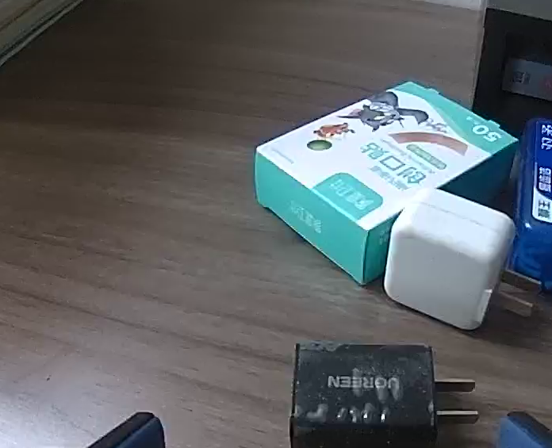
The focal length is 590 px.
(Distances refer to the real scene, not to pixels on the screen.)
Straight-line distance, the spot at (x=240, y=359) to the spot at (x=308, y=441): 5.0 cm.
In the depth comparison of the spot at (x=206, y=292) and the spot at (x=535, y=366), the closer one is the spot at (x=535, y=366).
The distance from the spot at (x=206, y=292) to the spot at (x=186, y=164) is 9.0 cm.
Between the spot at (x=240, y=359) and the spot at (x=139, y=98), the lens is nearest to the spot at (x=240, y=359).
